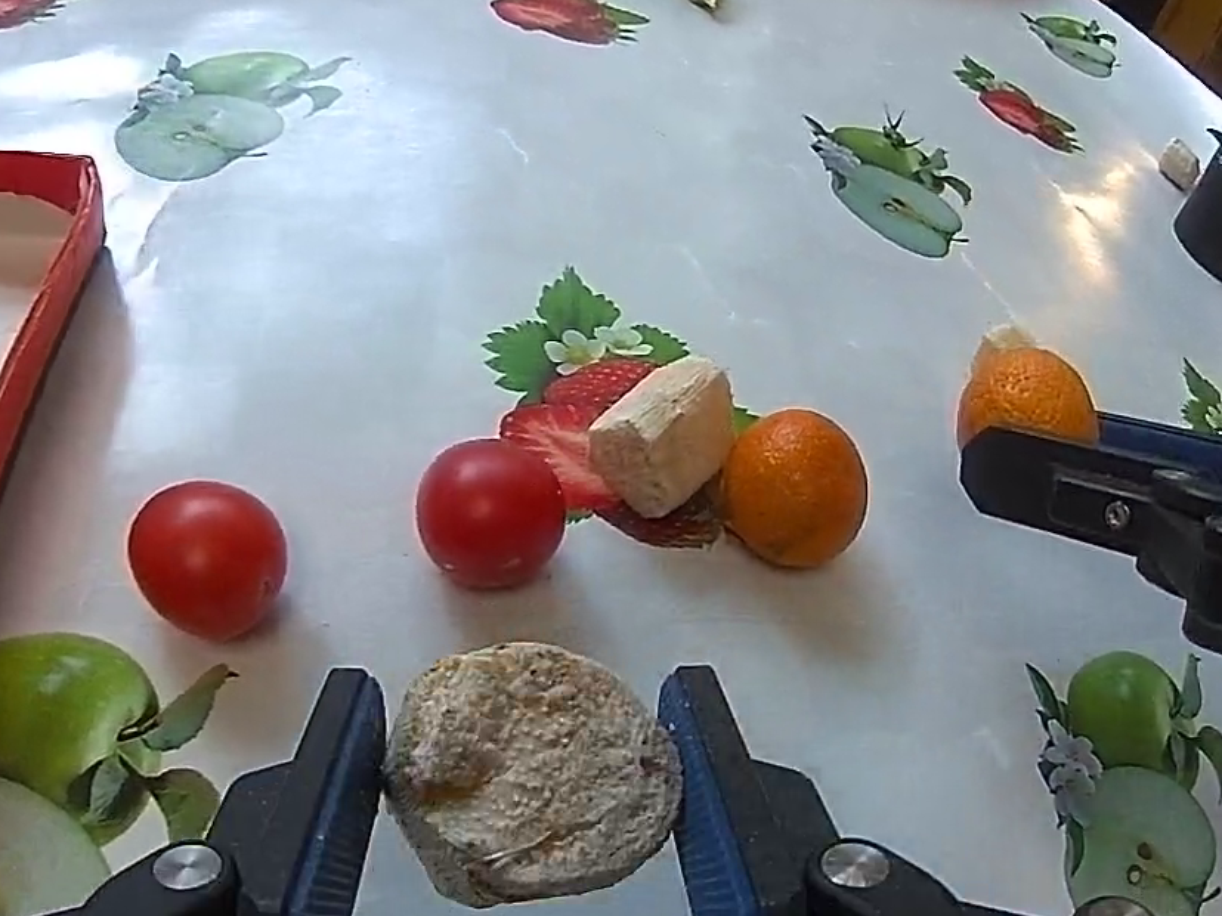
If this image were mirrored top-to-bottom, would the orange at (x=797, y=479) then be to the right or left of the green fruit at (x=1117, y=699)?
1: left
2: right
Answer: 1
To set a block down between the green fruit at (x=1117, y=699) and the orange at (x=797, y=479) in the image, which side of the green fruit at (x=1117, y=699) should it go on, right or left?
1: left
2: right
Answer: 1
